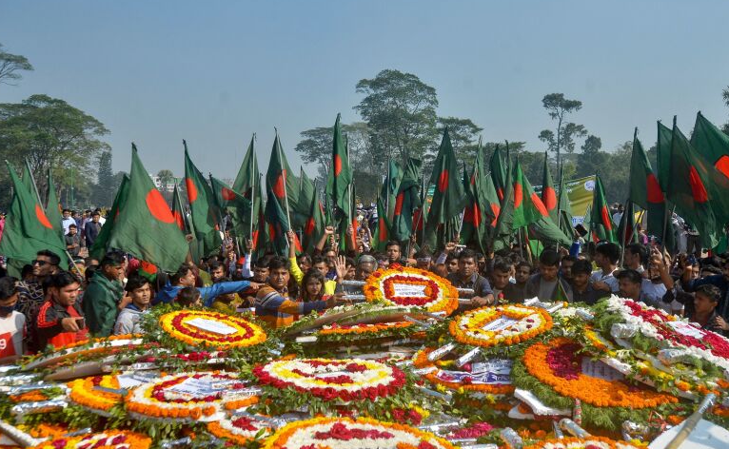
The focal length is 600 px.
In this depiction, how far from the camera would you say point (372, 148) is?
189 ft

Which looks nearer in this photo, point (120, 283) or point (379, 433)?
point (379, 433)

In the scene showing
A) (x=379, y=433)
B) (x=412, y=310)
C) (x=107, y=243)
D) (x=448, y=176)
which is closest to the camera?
(x=379, y=433)

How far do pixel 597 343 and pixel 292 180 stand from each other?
8.47m

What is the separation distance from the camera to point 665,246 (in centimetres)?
791

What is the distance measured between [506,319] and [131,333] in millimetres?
3189

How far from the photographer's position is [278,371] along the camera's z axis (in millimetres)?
4121

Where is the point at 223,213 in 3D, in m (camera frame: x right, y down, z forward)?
(-2.79, -0.22, 11.92)

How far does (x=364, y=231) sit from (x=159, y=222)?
48.0 ft

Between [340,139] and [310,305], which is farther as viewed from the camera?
[340,139]

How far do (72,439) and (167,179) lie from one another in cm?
7689

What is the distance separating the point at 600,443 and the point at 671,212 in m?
5.66

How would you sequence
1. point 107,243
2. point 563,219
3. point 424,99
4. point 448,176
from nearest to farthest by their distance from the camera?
point 107,243 < point 448,176 < point 563,219 < point 424,99

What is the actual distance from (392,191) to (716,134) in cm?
740

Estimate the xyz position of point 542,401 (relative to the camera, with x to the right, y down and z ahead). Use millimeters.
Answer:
(1190, 1182, 3984)

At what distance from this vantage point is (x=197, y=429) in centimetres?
346

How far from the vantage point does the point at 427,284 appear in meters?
6.31

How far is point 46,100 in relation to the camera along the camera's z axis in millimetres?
45406

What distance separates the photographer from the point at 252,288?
685 cm

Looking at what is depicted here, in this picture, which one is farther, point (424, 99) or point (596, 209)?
point (424, 99)

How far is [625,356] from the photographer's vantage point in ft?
14.1

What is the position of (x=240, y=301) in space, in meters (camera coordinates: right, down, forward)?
(-1.50, 0.93, 7.31)

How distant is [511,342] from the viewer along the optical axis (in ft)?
15.8
